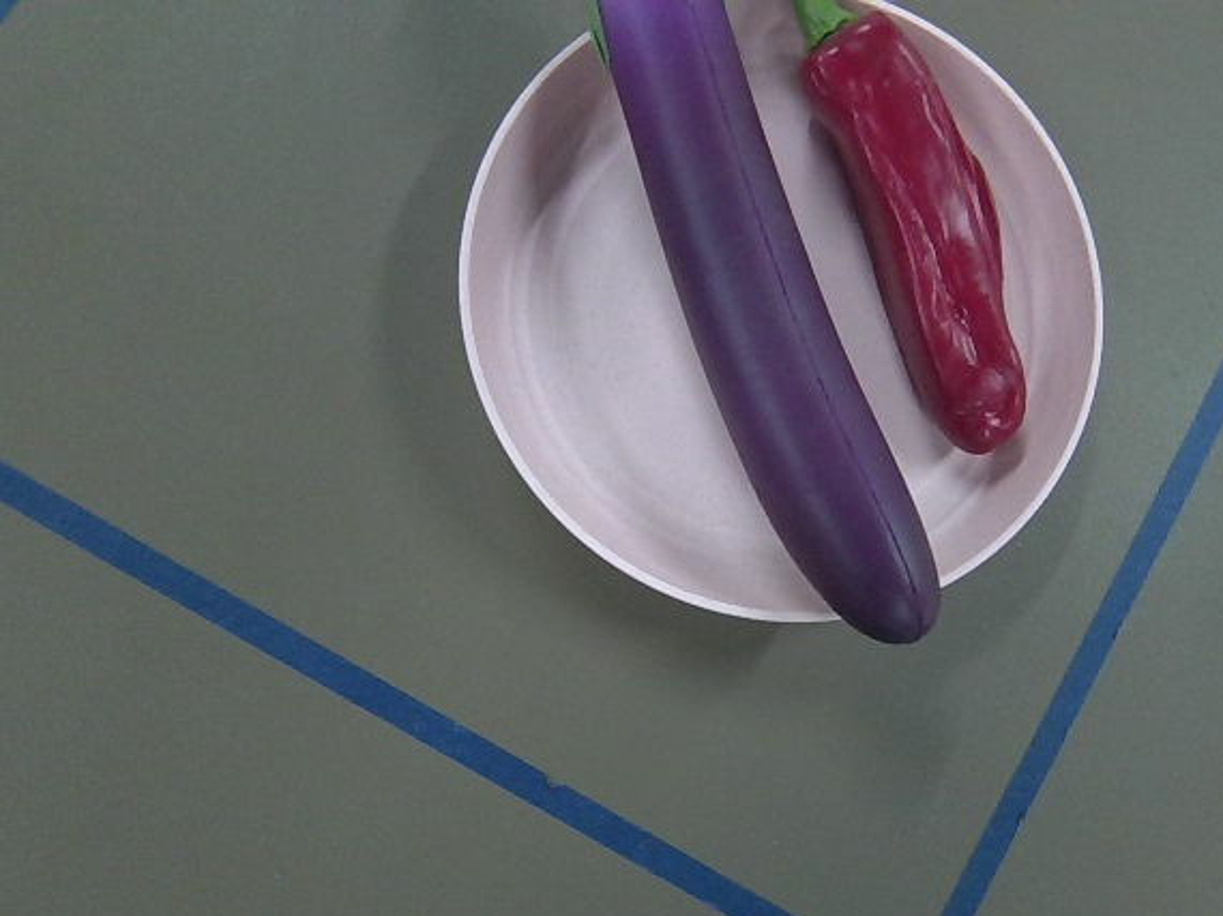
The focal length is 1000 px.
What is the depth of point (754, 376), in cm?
27.4
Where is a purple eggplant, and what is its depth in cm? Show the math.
Pixel: (812, 449)
Edges: (696, 343), (820, 296)
Apparent span = √((820 − 696)² + (343 − 296)²) = 133 px
True span ≈ 3.7 cm
Depth = focal length × true span ÷ apparent span = 1000 × 3.7 ÷ 133 = 27.8 cm
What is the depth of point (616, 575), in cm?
31.3
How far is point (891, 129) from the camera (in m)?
0.295
